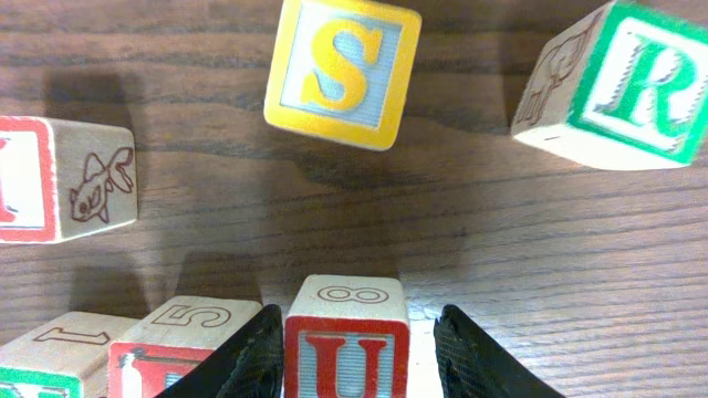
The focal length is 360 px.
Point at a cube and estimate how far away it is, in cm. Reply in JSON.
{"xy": [347, 39], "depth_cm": 7.7}
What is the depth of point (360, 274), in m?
0.114
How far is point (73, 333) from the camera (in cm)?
10.5
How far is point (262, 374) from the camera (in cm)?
7.9
